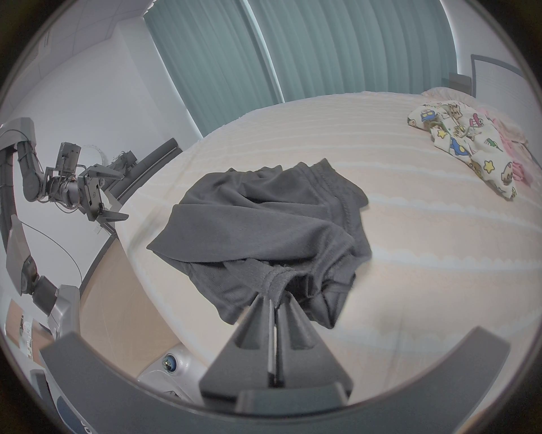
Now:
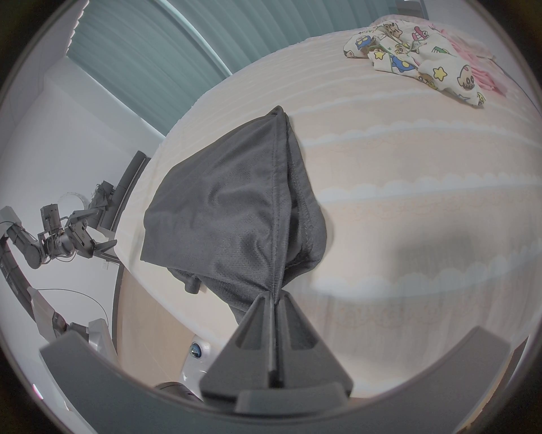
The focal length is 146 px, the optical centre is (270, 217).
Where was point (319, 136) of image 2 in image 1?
[389, 196]
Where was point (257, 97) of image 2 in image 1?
[320, 134]
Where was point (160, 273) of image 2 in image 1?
[173, 276]
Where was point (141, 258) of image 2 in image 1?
[149, 247]
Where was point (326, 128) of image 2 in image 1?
[395, 191]
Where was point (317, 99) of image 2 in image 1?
[384, 159]
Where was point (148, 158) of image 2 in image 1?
[180, 149]
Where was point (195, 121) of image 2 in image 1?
[244, 133]
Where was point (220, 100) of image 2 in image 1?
[275, 122]
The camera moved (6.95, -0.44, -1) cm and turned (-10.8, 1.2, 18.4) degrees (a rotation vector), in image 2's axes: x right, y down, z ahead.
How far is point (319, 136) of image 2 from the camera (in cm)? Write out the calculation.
Same point in image 1: (389, 196)
Lens distortion: too large to triangulate
Depth ≈ 15.5 cm
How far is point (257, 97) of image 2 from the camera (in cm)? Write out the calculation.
Same point in image 1: (320, 134)
Lens distortion: too large to triangulate
Depth ≈ 30.1 cm
